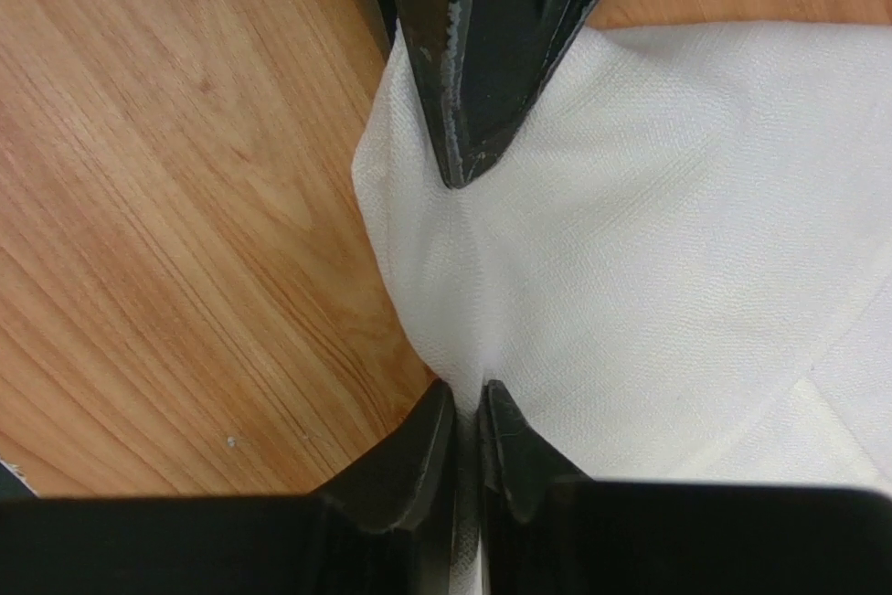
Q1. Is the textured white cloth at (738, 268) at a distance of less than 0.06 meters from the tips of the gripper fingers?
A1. No.

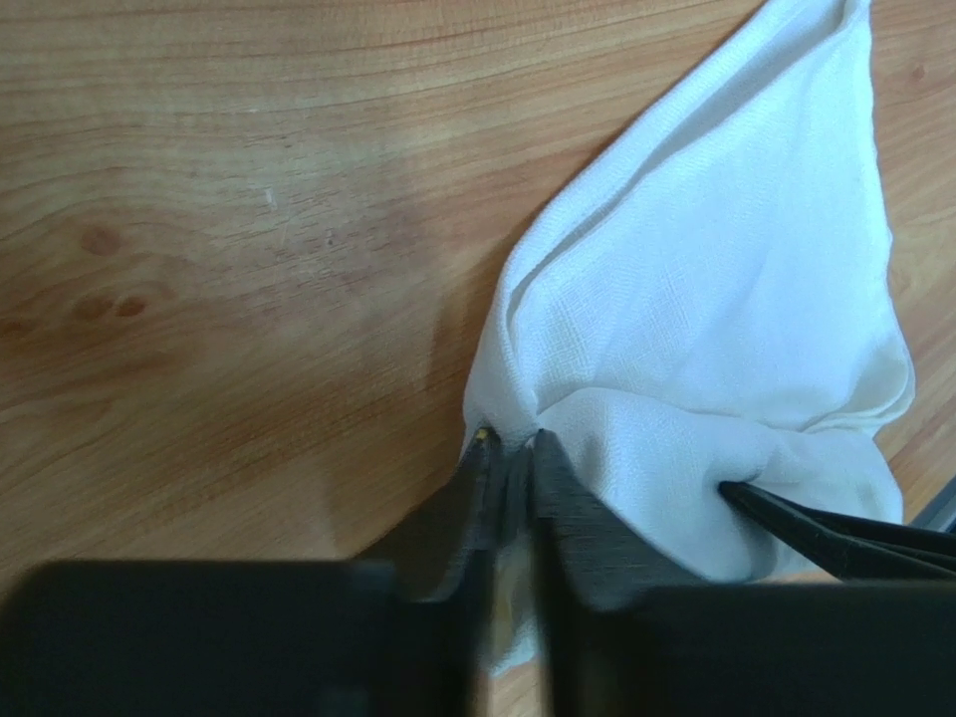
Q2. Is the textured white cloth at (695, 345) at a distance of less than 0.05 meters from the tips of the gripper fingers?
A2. No.

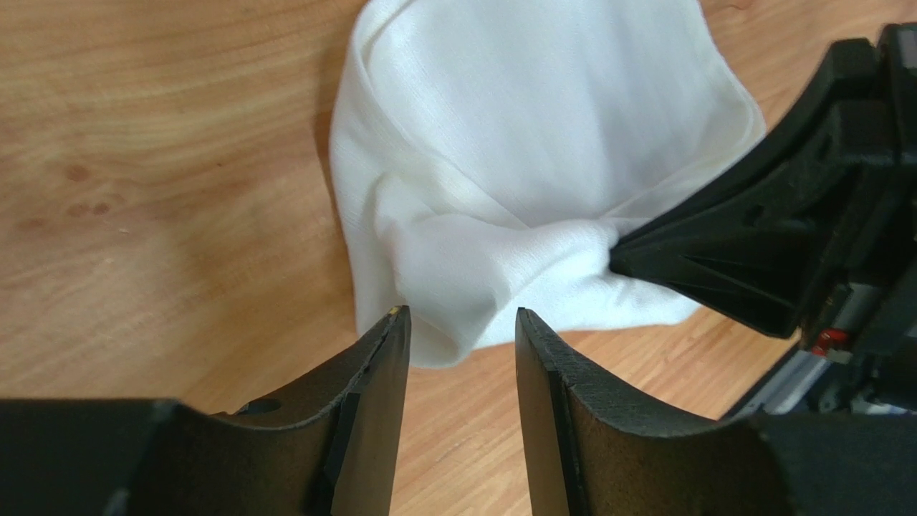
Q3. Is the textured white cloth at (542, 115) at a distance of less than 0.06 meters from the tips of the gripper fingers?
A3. No.

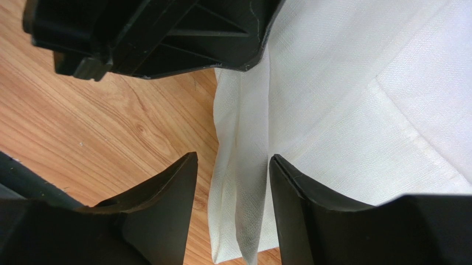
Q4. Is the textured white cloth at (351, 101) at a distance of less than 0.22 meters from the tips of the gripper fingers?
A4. Yes.

